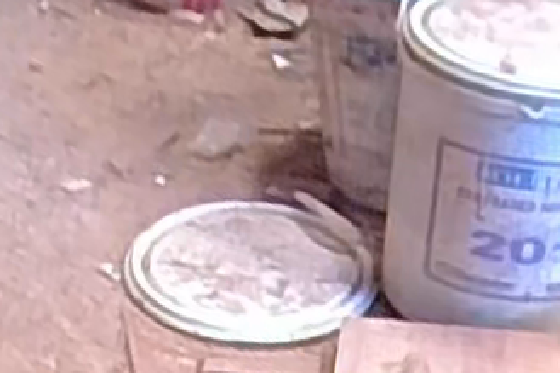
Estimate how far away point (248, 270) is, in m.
0.901
